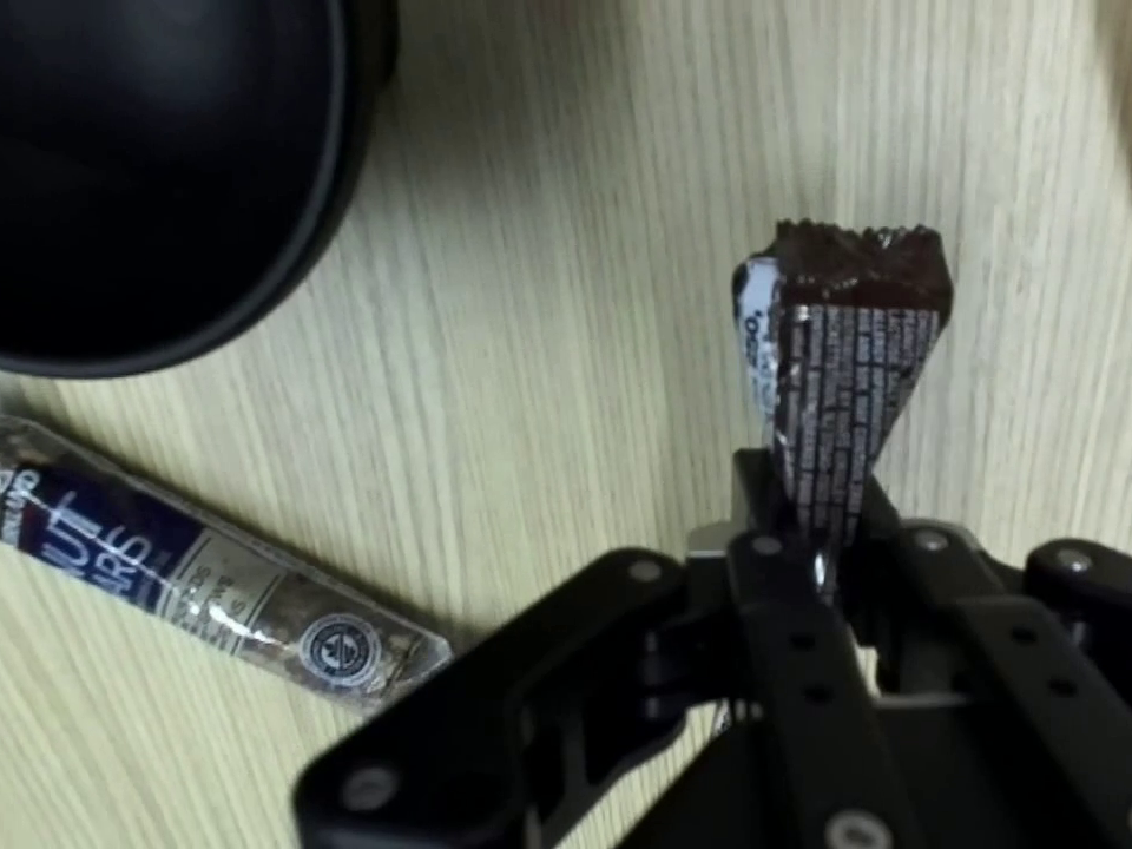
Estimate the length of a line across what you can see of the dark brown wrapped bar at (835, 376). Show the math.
True size ≈ 2.8 cm
Endpoints: (740, 335), (904, 406)
Size in pixels = √((904 - 740)² + (406 - 335)²) = 179 px
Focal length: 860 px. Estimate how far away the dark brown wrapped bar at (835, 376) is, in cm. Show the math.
Depth = focal length × true size / size in pixels = 860 × 2.8 / 179 = 13.5 cm
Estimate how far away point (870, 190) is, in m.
0.183
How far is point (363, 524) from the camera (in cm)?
23.5
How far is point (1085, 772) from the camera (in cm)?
7.5
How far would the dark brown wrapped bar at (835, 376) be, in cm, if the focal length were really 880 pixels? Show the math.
Depth = focal length × true size / size in pixels = 880 × 2.8 / 179 = 13.8 cm
